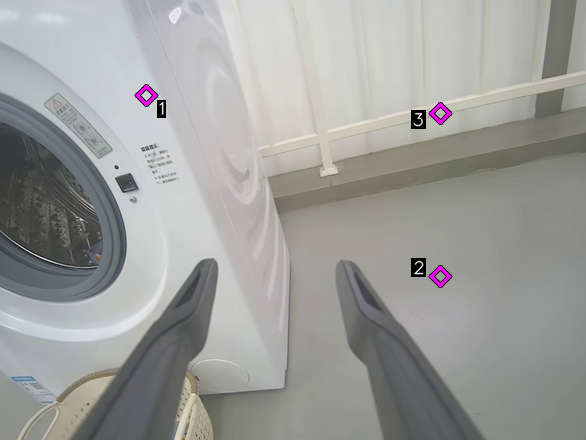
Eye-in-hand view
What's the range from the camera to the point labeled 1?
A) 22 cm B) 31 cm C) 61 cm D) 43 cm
B
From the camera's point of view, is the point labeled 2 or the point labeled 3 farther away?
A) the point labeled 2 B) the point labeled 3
B
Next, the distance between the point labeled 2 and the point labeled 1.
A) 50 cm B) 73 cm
B
